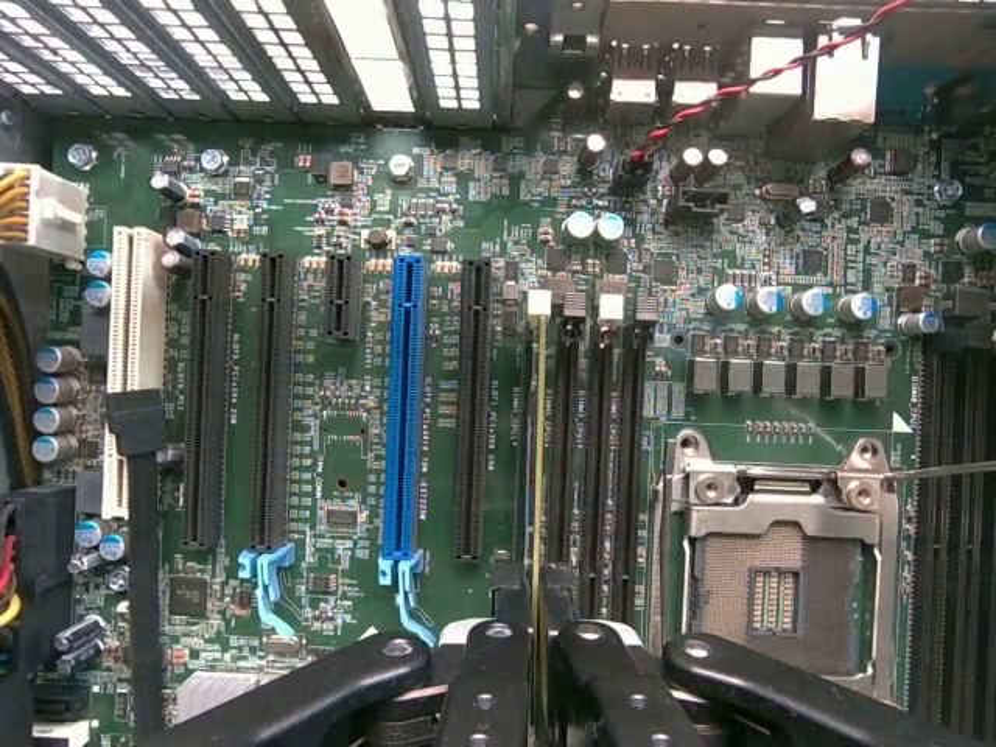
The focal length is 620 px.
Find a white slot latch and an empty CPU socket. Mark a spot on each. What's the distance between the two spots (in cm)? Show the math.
White slot latch: pixel (540, 304), depth ~ 17.2 cm
Empty CPU socket: pixel (774, 578), depth ~ 18.8 cm
Gap in the image plane ~ 11.1 cm
Depth gap = 18.8 - 17.2 = 1.6 cm
Total distance = sqrt(gap in the image plane**2 + depth gap**2) = sqrt(11.1**2 + 1.6**2) = 11.2 cm
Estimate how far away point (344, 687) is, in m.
0.09
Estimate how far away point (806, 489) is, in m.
0.19
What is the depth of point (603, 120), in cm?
19.0
